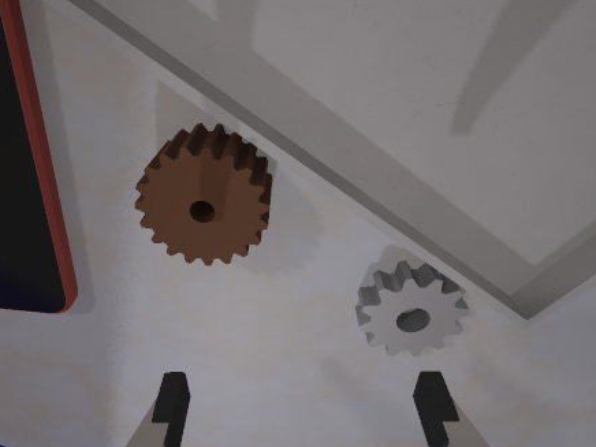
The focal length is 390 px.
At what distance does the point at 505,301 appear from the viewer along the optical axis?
151 millimetres

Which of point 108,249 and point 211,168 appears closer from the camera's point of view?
point 211,168

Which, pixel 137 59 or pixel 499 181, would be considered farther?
pixel 499 181

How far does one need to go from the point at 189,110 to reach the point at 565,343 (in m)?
0.189

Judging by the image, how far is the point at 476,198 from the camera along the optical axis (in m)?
0.141

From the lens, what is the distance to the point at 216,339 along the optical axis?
179 mm

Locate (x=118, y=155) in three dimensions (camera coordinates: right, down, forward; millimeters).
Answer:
(-62, -23, 133)

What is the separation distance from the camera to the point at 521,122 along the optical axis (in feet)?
0.417

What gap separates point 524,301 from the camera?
157mm

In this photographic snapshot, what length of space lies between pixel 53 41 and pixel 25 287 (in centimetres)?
9.5

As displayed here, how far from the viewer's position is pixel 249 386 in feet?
0.642

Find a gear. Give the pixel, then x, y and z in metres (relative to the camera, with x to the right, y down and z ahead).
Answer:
[211, 185], at (-0.025, -0.011, 0.114)

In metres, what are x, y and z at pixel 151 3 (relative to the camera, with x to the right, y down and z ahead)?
(-0.041, -0.060, 0.108)

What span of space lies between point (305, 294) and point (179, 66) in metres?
0.099

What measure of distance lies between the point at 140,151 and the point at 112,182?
0.017 meters

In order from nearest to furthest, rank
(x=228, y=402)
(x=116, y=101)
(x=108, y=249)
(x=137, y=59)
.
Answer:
(x=137, y=59), (x=116, y=101), (x=108, y=249), (x=228, y=402)

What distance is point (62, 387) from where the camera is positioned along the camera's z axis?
0.195 meters

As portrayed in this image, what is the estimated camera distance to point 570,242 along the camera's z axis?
15.1 centimetres
